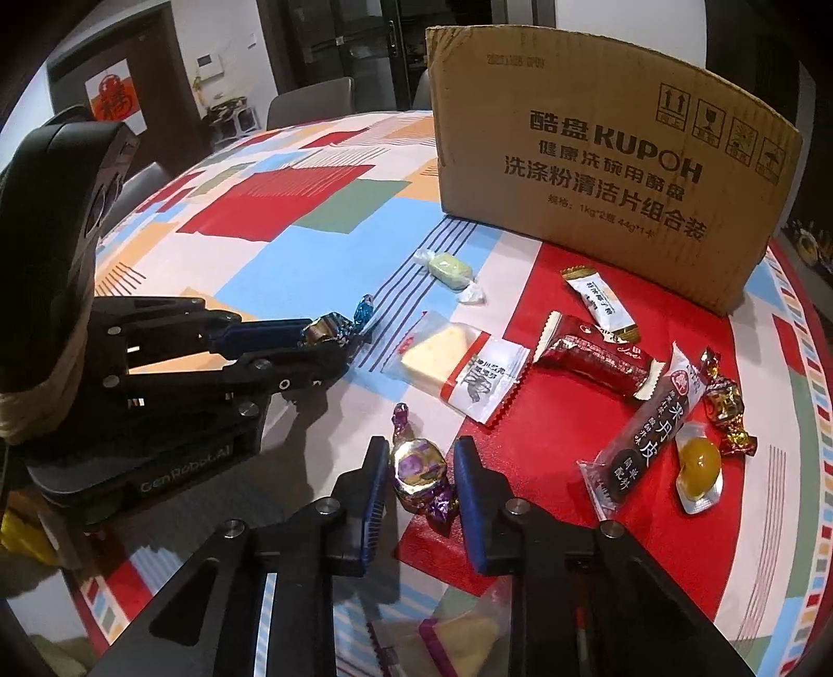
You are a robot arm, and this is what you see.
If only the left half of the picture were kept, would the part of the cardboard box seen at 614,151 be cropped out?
yes
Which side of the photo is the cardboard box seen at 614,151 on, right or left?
right
